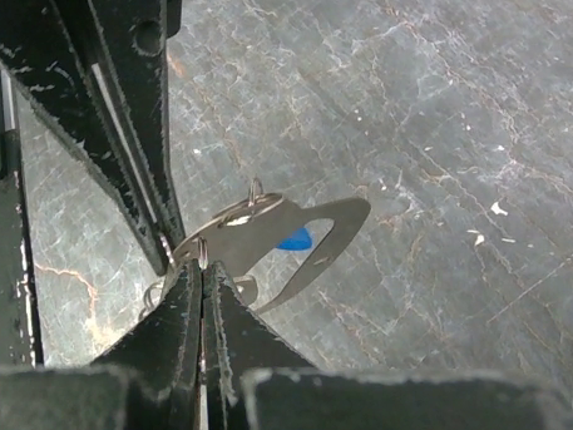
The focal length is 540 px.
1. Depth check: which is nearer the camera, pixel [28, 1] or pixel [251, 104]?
pixel [28, 1]
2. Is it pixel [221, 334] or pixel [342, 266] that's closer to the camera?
pixel [221, 334]
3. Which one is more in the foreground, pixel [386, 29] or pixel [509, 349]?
pixel [509, 349]
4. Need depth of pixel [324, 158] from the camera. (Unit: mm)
422
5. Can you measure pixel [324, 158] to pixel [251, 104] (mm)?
80
